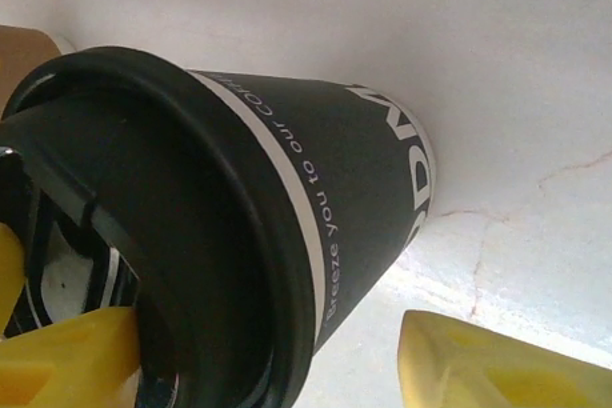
<question>If the camera turned toward the plain brown paper cup @ <14, 47> and badly overshot, from which edge of the view would the plain brown paper cup @ <14, 47> leave, right or left?</question>
<answer>right</answer>
<question>Suppose the plain brown paper cup @ <14, 47> is moved to where the takeout coffee @ <347, 175> now sits. Which way does it go in the image, right or left?</question>
<answer>right</answer>
<question>If a radar at the camera scanned the scene, which of the takeout coffee @ <347, 175> or the plain brown paper cup @ <14, 47> would give the shorter echo delay?</question>
<answer>the takeout coffee</answer>
<question>If a depth map placed the takeout coffee @ <347, 175> at the distance where the plain brown paper cup @ <14, 47> really is, would the mapped distance for the takeout coffee @ <347, 175> be too low or too high?</question>
<answer>too high</answer>
